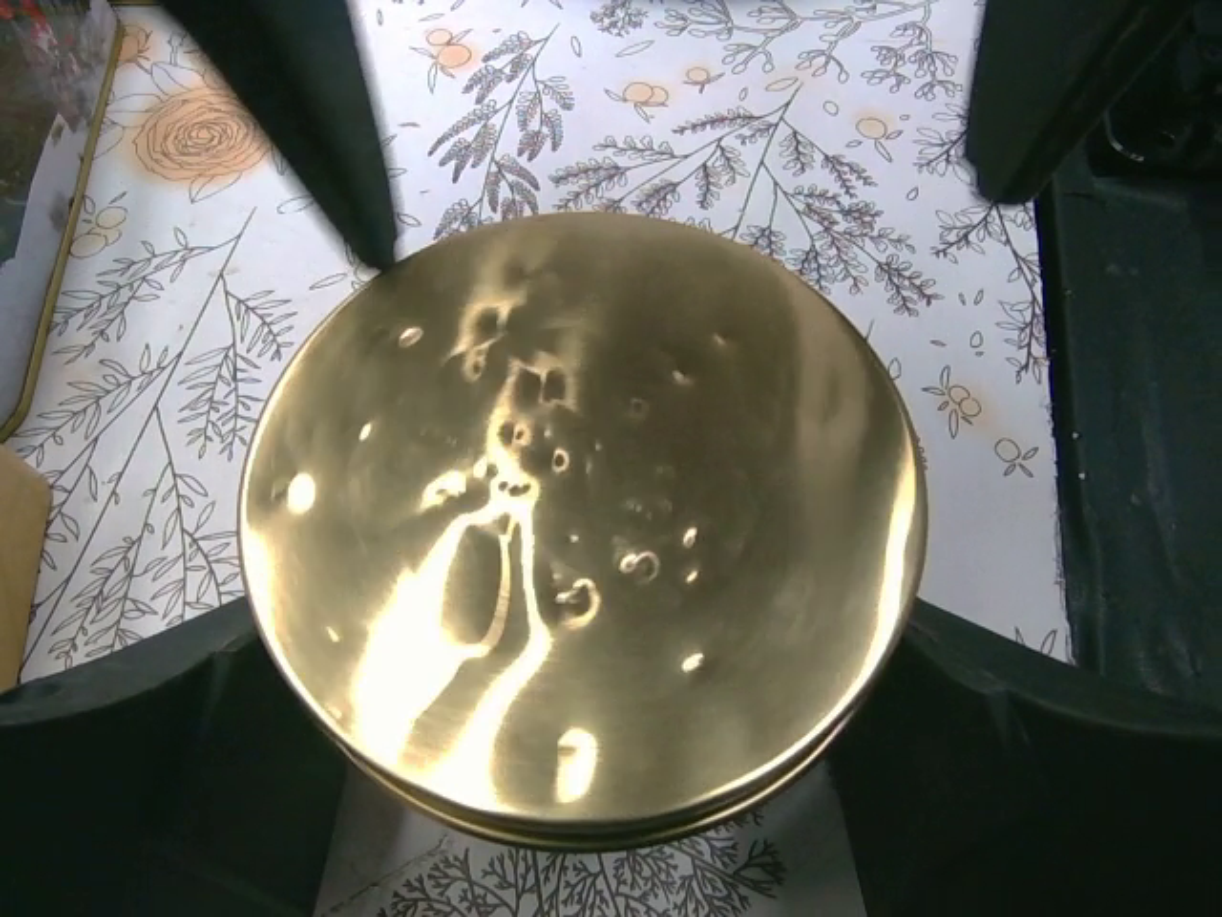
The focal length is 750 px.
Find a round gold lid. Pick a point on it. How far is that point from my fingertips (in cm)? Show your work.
Where the fingertips would meet: at (589, 556), depth: about 14.9 cm
Round gold lid: at (583, 488), depth: about 8.6 cm
Forward = object depth - fingertip depth = 8.6 - 14.9 = -6.3 cm
Right of the fingertips: about 0.0 cm
Down from the fingertips: about -1.5 cm
Straight-line distance = sqrt(forward^2 + right^2 + down^2) = sqrt((-6.3)^2 + 0.0^2 + (-1.5)^2) = 6.5 cm
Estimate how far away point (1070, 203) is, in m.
0.21
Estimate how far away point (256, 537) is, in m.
0.09
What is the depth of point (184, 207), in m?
0.20
